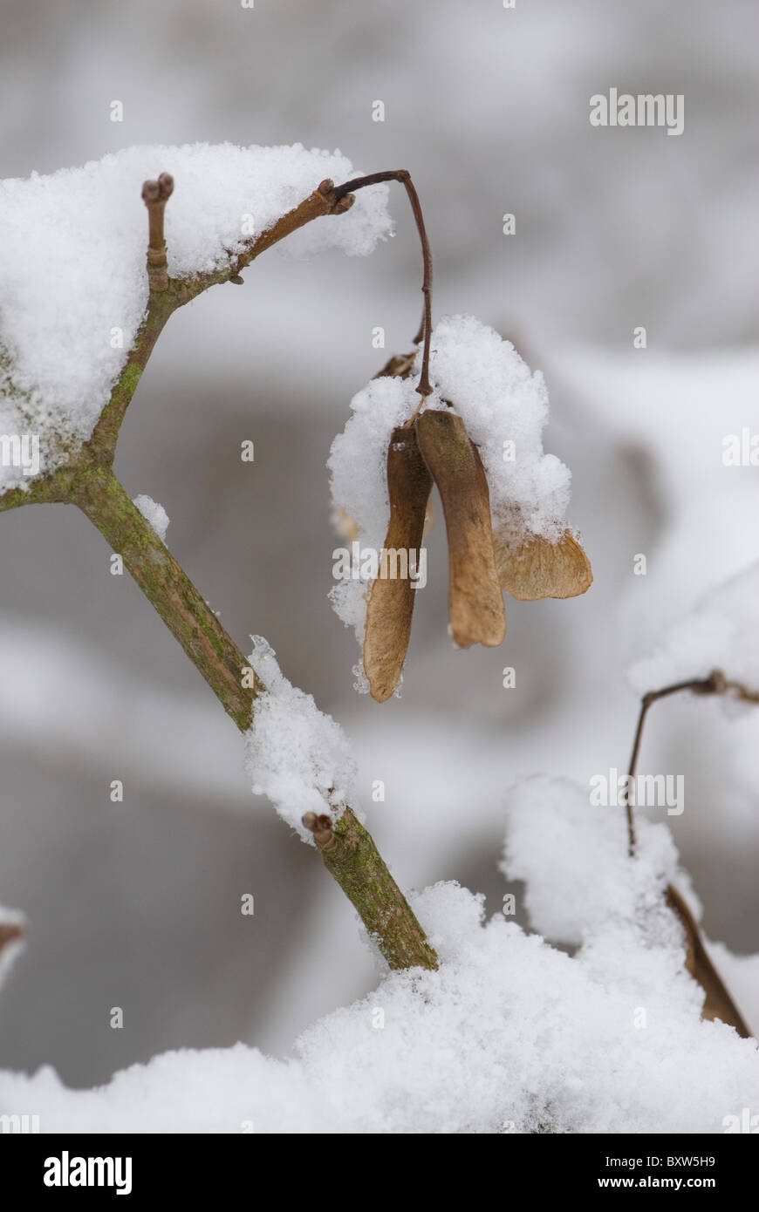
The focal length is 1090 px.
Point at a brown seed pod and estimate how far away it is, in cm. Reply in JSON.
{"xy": [388, 587], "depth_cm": 13.7}
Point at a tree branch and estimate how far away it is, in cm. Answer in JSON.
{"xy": [242, 699], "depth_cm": 14.3}
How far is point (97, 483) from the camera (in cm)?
13.8
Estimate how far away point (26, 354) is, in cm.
13.8
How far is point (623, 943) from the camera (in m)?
0.186
